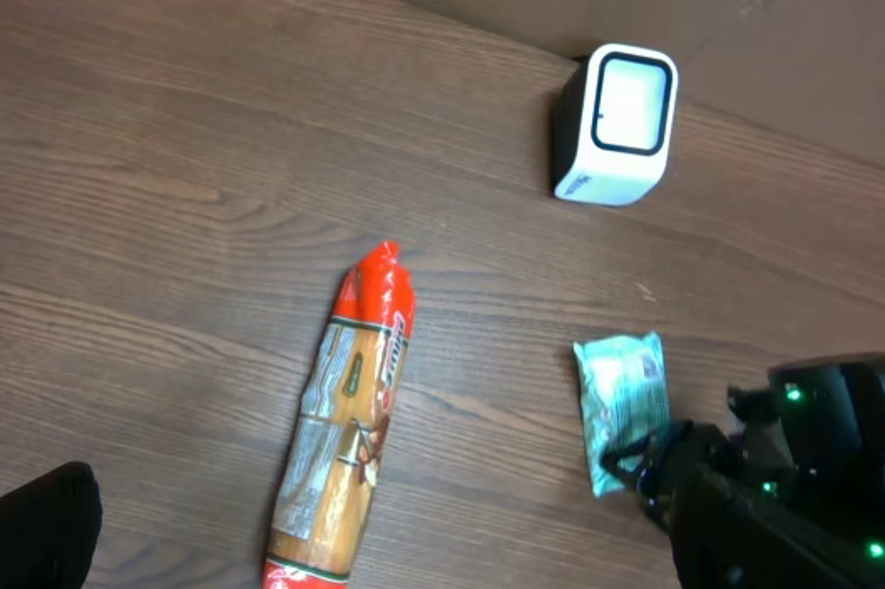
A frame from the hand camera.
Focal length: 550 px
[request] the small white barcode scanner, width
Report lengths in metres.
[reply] About 0.104 m
